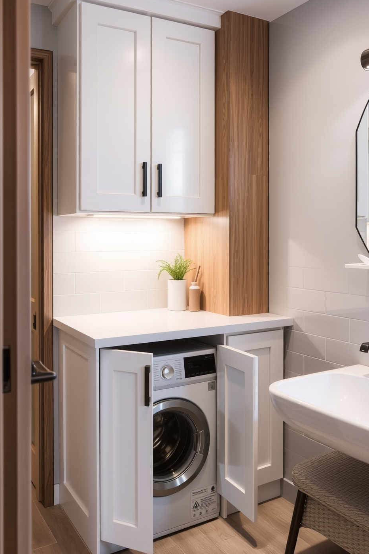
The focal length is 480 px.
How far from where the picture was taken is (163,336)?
2.16 m

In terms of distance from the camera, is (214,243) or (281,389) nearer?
(281,389)

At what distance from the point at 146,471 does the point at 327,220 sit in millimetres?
1422

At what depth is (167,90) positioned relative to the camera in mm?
2454

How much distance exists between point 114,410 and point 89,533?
23.4 inches

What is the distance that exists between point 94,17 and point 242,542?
2.52 metres

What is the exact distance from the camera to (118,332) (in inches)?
84.9

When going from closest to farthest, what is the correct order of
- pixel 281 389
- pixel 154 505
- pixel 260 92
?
pixel 281 389 < pixel 154 505 < pixel 260 92

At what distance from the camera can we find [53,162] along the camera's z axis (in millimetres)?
2538

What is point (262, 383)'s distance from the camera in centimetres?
250

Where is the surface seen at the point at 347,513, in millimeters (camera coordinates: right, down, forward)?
(594, 863, 1750)

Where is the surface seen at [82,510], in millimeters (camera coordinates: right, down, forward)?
(-476, 1084, 2235)

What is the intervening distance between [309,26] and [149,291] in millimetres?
1630

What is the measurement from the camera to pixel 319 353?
2.39 m

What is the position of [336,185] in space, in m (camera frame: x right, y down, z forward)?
(0.71, -0.43, 2.26)

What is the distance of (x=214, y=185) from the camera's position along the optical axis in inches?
104

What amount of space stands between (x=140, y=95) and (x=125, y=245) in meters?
0.82

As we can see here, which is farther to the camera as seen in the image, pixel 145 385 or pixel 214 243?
pixel 214 243

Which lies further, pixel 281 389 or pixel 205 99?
pixel 205 99

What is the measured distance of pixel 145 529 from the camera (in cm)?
203

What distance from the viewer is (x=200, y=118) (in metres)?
2.56

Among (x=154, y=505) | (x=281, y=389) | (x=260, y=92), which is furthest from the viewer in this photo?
(x=260, y=92)

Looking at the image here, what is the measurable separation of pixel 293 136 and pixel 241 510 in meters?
1.85
